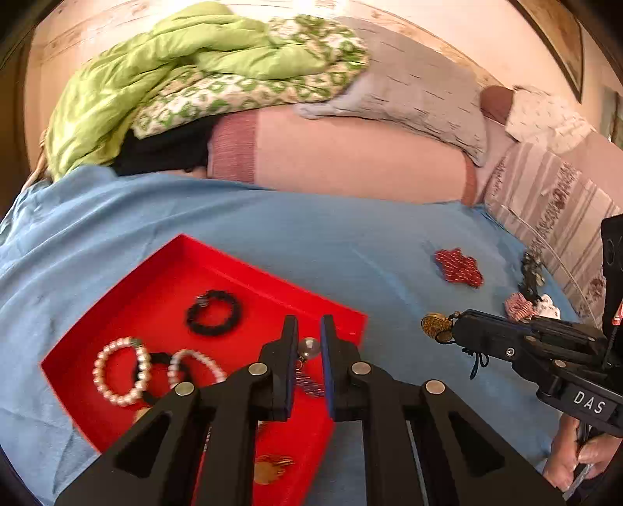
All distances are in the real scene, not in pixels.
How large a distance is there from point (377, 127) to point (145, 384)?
62.8 cm

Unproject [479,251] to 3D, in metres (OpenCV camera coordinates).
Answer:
(0.389, -0.021, 0.446)

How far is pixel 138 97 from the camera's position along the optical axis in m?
0.326

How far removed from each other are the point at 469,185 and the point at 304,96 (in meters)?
0.578

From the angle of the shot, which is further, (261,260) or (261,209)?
(261,209)

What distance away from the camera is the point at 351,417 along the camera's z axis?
6.6cm

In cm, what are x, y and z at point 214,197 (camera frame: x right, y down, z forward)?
(-17.3, -11.4, 40.3)

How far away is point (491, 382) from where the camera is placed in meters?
0.207

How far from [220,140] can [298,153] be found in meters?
0.173

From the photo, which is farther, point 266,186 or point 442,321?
point 266,186

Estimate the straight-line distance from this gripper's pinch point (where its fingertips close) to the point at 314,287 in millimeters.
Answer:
159

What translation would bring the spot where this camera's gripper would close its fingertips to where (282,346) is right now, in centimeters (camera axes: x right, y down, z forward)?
(-1.1, 0.1, -3.6)

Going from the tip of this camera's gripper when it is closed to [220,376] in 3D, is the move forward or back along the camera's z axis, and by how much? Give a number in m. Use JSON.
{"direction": "forward", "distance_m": 0.040}

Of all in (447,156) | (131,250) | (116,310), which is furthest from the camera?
(447,156)

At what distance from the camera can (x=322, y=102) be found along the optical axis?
1.488ft

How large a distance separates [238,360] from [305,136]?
0.445 meters

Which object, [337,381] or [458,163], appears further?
[458,163]

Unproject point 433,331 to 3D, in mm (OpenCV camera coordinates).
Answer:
(80, 46, 135)

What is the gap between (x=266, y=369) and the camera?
0.257 ft

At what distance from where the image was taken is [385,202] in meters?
0.538

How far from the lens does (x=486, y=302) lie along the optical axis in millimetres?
324

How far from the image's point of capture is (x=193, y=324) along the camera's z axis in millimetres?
203

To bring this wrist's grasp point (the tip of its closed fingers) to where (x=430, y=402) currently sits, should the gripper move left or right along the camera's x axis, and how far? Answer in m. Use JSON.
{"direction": "right", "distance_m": 0.038}

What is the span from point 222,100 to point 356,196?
1.235 feet

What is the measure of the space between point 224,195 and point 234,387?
40.4 centimetres

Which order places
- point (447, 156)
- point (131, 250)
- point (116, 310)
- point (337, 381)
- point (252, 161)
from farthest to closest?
point (447, 156) → point (252, 161) → point (131, 250) → point (116, 310) → point (337, 381)

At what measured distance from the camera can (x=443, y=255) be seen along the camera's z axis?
0.366 meters
